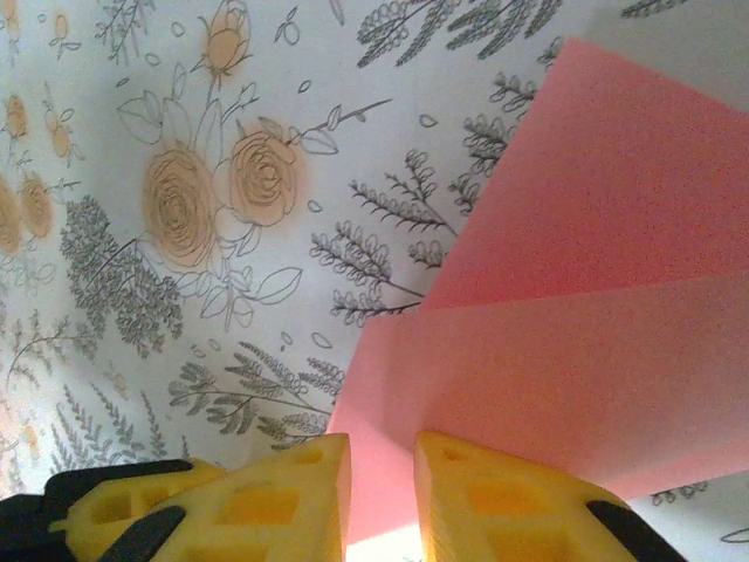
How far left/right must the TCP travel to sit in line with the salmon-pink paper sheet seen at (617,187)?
Right by 4 centimetres.
